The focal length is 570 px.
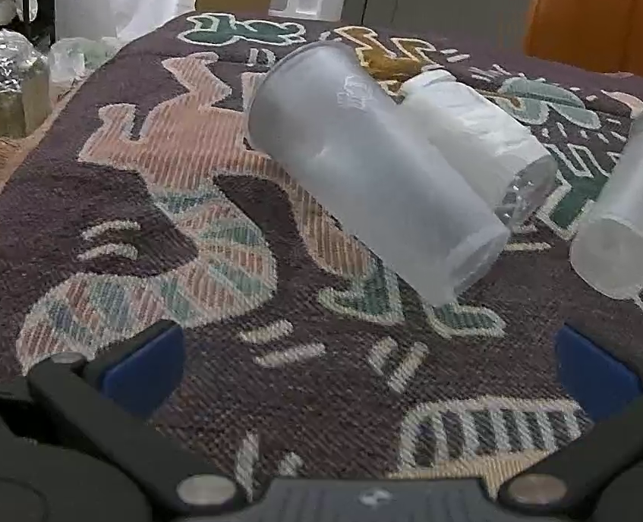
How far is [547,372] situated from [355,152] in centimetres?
14.9

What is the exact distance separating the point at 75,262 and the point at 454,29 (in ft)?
5.698

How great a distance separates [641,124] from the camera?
1.215 ft

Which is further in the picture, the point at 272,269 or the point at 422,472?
the point at 272,269

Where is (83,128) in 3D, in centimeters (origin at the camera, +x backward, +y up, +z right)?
(-35.6, 8.6, -16.5)

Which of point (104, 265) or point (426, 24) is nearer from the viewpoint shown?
point (104, 265)

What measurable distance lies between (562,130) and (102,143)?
0.383 m

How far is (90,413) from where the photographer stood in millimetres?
79

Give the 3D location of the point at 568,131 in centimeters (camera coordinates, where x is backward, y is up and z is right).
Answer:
(-46.8, 11.4, 22.4)

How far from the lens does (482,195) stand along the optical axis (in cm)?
31.3

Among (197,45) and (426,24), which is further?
(426,24)

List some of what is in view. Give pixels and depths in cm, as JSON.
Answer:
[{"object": "white-wrapped bottle", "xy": [477, 138], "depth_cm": 30.7}, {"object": "patterned rug-like cloth", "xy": [197, 259], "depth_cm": 28.3}, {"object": "orange chair", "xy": [629, 25], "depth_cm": 80.9}]

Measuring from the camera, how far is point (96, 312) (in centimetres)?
24.8

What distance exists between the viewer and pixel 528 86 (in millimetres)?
512

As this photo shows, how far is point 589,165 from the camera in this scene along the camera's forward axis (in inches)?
16.63

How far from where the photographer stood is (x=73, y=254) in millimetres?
269

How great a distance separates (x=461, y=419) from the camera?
23.4cm

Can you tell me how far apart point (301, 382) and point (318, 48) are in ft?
0.600
